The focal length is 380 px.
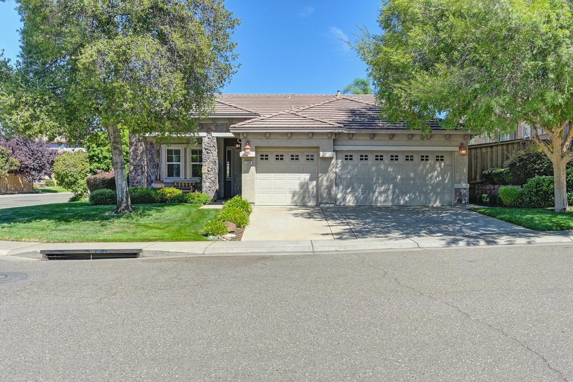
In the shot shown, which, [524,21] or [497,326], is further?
[524,21]

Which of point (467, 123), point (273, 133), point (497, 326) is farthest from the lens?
point (273, 133)

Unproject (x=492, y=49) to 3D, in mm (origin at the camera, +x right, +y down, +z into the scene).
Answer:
(5586, -3828, 10383)

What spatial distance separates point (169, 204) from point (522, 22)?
1364 centimetres

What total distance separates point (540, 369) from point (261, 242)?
732cm

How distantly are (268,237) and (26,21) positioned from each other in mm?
9514

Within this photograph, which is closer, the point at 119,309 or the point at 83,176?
the point at 119,309

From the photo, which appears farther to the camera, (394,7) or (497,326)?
(394,7)

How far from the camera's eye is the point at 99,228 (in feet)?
38.5

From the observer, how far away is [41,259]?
351 inches

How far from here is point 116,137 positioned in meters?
13.3

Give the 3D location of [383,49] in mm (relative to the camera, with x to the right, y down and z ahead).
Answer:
(3378, -4945, 13414)

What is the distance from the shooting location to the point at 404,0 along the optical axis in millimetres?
12469

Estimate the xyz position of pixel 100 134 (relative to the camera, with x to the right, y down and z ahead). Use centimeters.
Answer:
(-671, -203, 1382)

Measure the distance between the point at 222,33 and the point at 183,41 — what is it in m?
1.85

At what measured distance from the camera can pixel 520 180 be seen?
52.5ft

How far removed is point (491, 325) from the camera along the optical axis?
14.4 feet

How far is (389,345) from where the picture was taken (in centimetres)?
391

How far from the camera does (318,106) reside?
1895 cm

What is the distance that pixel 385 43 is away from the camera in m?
14.1

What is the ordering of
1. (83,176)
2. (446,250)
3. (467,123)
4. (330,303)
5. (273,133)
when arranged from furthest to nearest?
1. (83,176)
2. (273,133)
3. (467,123)
4. (446,250)
5. (330,303)

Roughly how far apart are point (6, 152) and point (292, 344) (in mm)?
37361

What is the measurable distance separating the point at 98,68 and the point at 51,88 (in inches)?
84.9
